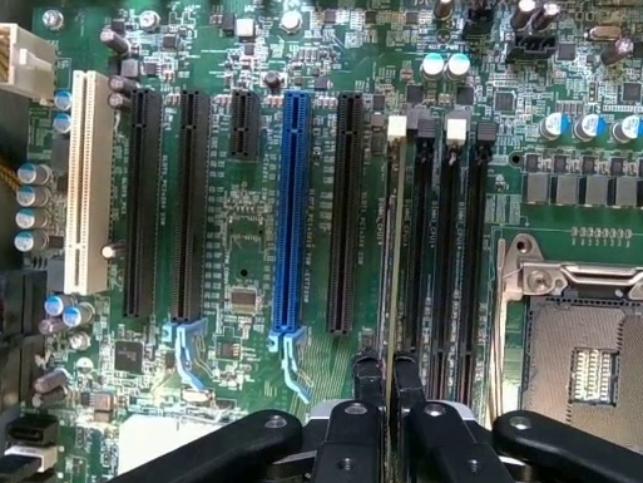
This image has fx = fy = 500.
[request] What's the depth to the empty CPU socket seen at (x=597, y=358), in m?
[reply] Its depth is about 0.178 metres.
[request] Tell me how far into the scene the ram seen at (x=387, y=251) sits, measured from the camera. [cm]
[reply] Approximately 18.7 centimetres.
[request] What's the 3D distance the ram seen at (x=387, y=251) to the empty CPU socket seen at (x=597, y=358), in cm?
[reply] ~8.7 centimetres
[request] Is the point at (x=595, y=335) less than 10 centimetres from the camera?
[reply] No.
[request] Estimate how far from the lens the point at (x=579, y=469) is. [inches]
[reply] That's 3.4 inches.
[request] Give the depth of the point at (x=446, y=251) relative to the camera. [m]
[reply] I'd say 0.183 metres.
